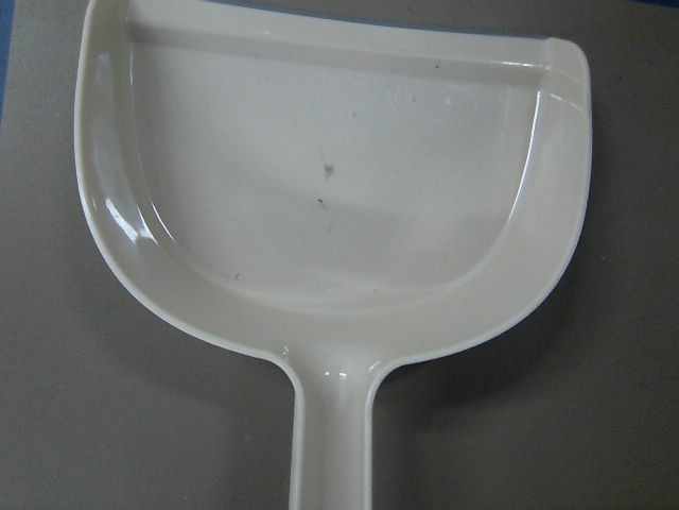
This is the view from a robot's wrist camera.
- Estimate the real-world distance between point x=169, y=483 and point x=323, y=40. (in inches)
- 9.2 in
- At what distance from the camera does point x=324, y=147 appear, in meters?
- 0.253 m
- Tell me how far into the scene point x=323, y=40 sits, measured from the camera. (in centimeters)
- 25.4 cm
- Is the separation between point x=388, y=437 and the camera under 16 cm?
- No
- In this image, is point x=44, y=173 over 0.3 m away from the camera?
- No
